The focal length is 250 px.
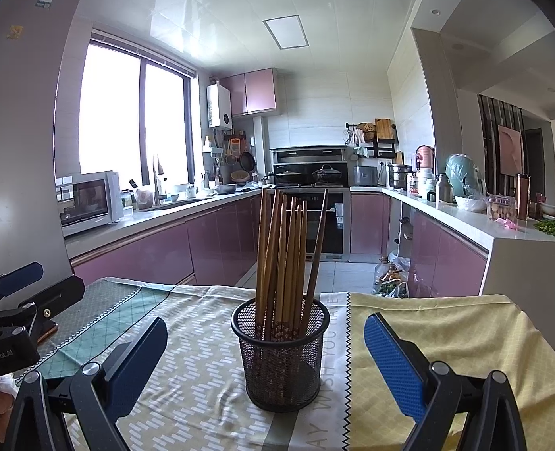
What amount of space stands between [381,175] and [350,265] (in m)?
1.119

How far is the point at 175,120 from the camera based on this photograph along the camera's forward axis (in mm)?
2231

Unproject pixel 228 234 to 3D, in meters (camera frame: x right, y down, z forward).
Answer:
(-0.377, 0.063, 1.840)

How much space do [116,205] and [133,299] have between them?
756mm

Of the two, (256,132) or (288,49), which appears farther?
(256,132)

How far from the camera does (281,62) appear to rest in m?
2.408

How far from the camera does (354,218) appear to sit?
240.7cm

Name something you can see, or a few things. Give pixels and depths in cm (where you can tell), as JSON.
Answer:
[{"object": "counter", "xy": [461, 218], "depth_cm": 68.5}, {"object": "patterned tablecloth", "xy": [191, 420], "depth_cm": 17.5}, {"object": "black mesh cup", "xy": [281, 357]}]

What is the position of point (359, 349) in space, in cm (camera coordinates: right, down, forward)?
(10.9, 15.8, 27.4)

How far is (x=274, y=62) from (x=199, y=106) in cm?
101.0

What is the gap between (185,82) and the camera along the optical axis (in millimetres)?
2281

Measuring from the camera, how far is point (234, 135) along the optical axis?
2.943 meters

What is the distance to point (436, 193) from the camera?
1.164 metres

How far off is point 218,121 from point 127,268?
84.35 inches

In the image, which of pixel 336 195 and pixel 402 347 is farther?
pixel 336 195

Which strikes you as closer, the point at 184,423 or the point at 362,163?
the point at 184,423

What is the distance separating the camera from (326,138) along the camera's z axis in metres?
2.835

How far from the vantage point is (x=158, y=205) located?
1.683 metres
